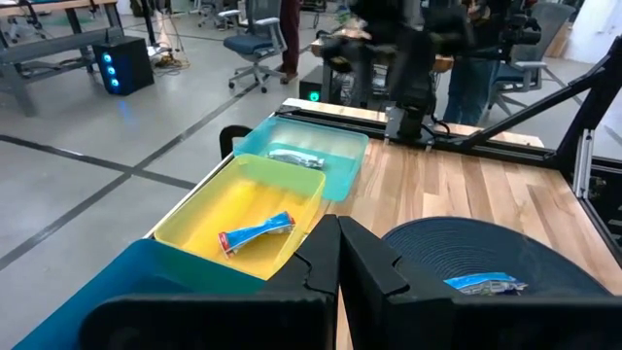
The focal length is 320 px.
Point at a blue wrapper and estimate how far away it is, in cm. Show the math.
Pixel: (279, 224)
Edge pixels: (221, 246), (291, 217)
Size in pixels = sqrt((291 - 221)**2 + (246 - 217)**2) = 76 px
Real size ~ 12.5 cm
Depth = focal length * real size / size in pixels = 320 * 12.5 / 76 = 52.6 cm
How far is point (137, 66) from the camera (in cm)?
303.5
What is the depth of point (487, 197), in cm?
65.5
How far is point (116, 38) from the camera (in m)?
2.979
